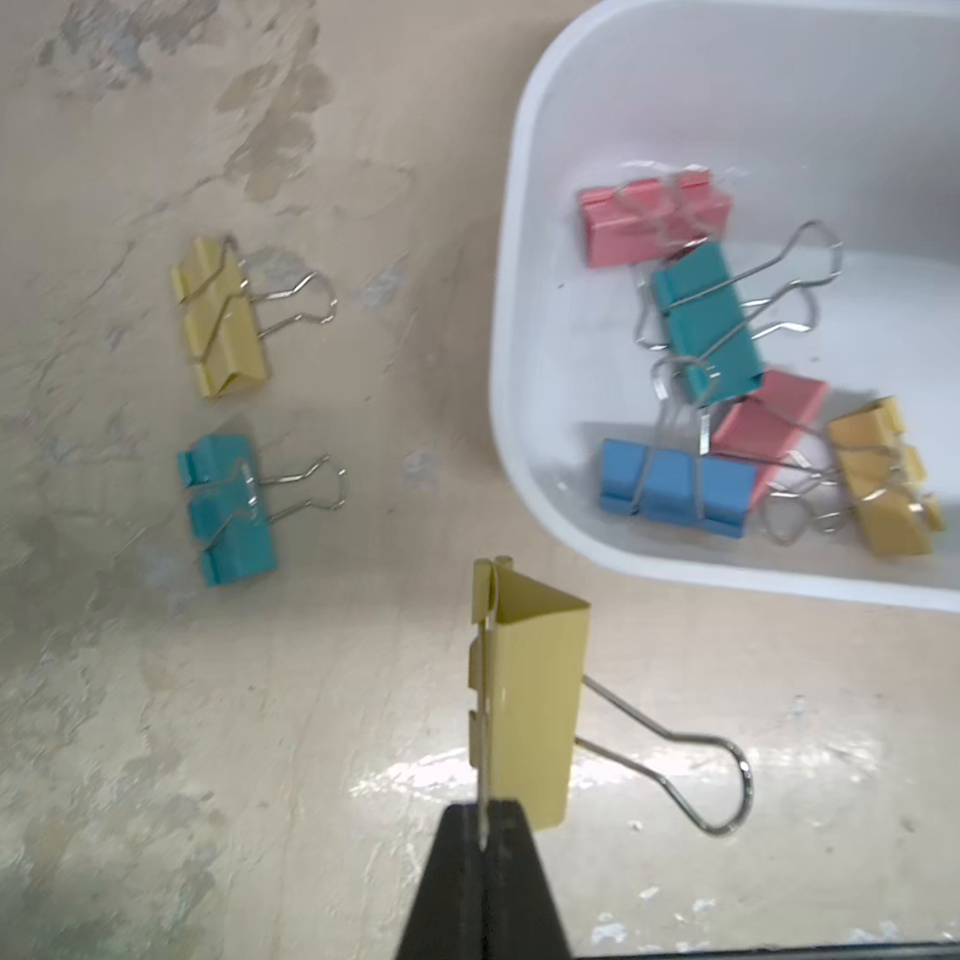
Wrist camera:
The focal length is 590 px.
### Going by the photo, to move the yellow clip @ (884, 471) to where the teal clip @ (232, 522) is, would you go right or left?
left

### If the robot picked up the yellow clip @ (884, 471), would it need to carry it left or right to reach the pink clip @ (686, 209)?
left

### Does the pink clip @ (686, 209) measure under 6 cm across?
Yep

